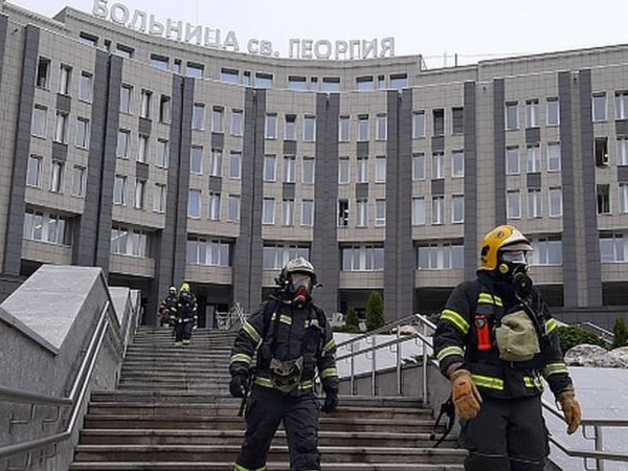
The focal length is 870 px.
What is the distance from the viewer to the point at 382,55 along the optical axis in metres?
63.0

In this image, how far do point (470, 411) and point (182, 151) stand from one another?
150ft

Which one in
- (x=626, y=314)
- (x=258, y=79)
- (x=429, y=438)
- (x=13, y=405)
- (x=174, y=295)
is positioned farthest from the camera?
(x=258, y=79)

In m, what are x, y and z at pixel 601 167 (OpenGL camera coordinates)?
(15.69, 3.69, -47.01)

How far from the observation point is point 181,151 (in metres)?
49.9

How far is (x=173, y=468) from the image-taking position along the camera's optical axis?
27.4 ft

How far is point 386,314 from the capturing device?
49009 mm

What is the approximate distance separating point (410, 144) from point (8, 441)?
153 ft

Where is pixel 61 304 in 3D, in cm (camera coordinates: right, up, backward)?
(-222, -60, -767)

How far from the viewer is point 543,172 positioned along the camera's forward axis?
47893mm

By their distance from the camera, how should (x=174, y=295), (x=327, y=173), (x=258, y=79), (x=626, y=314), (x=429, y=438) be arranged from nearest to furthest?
(x=429, y=438), (x=174, y=295), (x=626, y=314), (x=327, y=173), (x=258, y=79)

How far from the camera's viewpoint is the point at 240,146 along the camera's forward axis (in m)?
51.4

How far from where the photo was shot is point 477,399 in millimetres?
5270

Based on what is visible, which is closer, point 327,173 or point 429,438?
point 429,438

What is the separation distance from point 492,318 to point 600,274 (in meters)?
42.3

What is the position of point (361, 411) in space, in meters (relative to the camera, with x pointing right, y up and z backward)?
(0.57, -2.11, -10.37)

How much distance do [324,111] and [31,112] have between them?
17186 millimetres

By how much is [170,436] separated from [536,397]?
4.73 m

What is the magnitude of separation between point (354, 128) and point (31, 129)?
18493 millimetres

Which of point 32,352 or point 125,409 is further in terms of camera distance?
point 125,409

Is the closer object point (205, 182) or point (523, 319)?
point (523, 319)

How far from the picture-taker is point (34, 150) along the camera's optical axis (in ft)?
144

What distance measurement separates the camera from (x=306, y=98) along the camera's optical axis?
52620 millimetres
